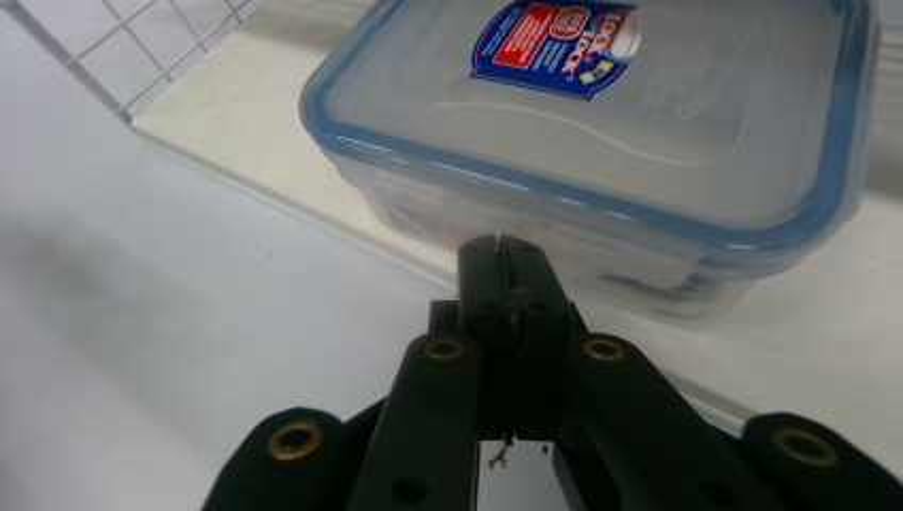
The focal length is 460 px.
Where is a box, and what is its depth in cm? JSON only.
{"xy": [597, 139], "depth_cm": 10.6}
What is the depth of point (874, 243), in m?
0.131
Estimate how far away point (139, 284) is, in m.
0.183
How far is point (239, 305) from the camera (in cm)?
17.0
